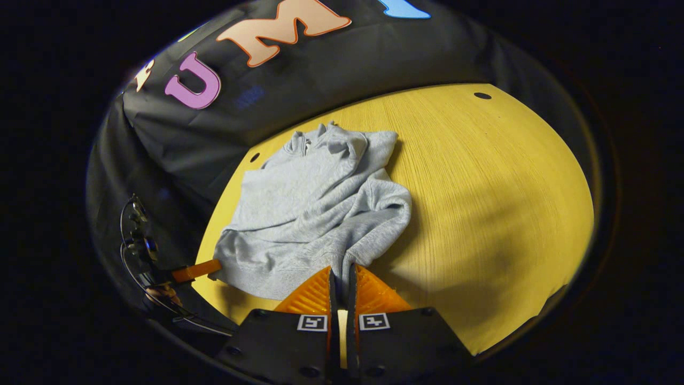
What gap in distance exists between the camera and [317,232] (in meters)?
0.239

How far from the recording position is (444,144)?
0.262 metres

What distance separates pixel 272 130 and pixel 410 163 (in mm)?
527

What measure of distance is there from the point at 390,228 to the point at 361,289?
0.080 meters

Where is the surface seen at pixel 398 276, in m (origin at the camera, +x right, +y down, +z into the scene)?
(0.068, 0.108, 0.178)

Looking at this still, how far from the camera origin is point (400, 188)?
205 mm

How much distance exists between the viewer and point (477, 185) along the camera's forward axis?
0.635ft

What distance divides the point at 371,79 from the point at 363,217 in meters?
0.448

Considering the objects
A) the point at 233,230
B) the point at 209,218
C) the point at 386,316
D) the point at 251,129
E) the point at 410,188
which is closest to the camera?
the point at 386,316

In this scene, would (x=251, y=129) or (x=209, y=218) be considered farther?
(x=209, y=218)

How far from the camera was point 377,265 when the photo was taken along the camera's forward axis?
0.647 feet

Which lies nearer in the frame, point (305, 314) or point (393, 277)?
point (305, 314)

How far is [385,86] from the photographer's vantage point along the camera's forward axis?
0.409 meters

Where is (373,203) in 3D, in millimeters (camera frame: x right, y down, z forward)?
(40, 10, 215)

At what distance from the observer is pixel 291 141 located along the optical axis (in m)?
0.448

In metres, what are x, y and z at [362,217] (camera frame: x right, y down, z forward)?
(0.024, 0.027, 0.195)

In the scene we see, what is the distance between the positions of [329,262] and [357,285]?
4.0 cm

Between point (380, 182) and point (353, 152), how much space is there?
5.6cm

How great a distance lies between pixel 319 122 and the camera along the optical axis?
51.6 centimetres

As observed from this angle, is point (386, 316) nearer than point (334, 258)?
Yes

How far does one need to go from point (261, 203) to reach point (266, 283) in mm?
189

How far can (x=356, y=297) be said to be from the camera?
0.291 ft

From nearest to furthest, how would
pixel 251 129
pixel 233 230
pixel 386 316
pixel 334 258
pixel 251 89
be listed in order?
pixel 386 316 < pixel 334 258 < pixel 233 230 < pixel 251 89 < pixel 251 129
